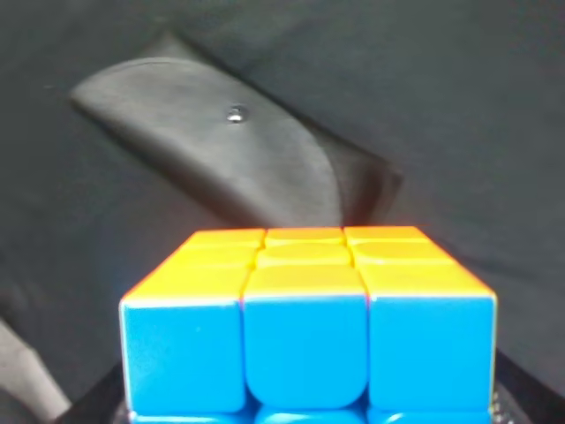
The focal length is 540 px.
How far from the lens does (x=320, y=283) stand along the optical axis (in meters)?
0.086

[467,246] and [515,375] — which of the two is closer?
[515,375]

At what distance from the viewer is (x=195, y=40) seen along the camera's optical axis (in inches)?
12.25

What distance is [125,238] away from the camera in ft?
1.053

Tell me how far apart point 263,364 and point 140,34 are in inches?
11.06

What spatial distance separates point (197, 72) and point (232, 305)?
0.724ft

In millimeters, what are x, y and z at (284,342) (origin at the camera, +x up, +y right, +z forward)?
(-20, 0, 84)

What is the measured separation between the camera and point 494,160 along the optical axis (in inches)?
10.77

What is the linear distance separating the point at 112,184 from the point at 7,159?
0.264ft

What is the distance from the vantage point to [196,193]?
0.291 meters

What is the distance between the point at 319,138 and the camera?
26.4 centimetres

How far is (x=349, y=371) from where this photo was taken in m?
0.084

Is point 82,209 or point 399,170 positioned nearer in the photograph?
point 399,170

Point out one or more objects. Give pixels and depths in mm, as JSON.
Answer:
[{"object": "cube", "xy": [305, 328], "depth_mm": 83}]

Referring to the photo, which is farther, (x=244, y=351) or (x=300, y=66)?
(x=300, y=66)

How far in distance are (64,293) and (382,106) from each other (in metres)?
0.220

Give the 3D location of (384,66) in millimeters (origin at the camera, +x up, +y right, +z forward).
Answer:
(77, 52, 284)

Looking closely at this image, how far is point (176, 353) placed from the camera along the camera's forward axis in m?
0.085
